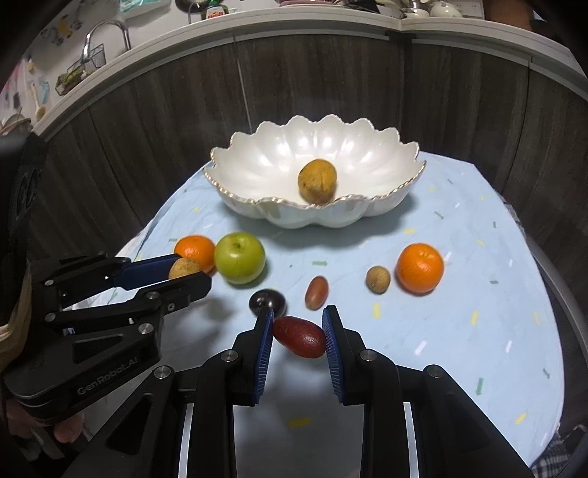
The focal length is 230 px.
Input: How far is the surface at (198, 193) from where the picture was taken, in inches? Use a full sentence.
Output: The distance between the lens and the surface at (198, 193) is 13.1 in.
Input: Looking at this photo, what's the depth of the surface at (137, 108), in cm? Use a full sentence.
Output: The surface at (137, 108) is at a depth of 34.8 cm.
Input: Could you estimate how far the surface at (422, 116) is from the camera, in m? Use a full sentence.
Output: The estimated depth of the surface at (422, 116) from the camera is 0.454 m.
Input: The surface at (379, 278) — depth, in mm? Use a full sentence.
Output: The camera is separated from the surface at (379, 278) by 180 mm.
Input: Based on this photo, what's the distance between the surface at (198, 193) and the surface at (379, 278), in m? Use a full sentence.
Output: In the real scene, the surface at (198, 193) and the surface at (379, 278) are separated by 0.298 m, point to point.
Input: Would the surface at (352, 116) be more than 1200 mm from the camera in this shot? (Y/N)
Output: N
